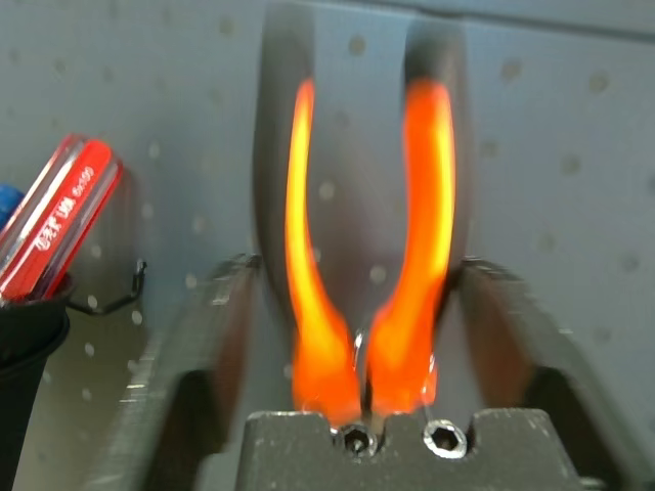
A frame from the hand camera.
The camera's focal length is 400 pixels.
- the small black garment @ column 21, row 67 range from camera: small black garment not visible
- measured depth of the orange-and-black-handled pliers @ column 426, row 194: 12.6 cm
- point column 470, row 97 to point column 572, row 221 straight line: 5.2 cm
